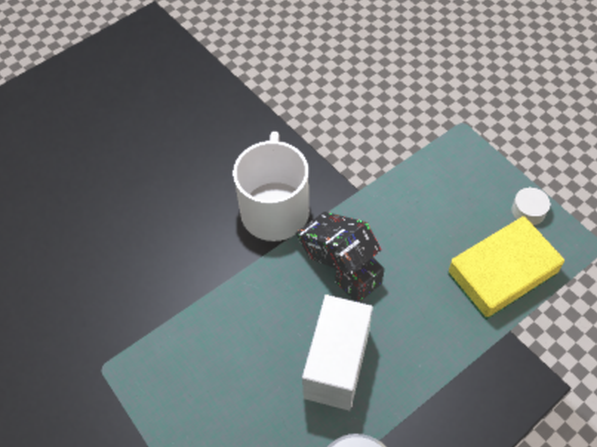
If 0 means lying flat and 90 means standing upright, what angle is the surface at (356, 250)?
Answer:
48 degrees.
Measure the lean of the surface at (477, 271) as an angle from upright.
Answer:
90 degrees.
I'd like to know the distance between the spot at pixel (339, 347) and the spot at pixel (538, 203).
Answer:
326 mm.
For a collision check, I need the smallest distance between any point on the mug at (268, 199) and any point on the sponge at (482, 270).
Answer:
184 mm.
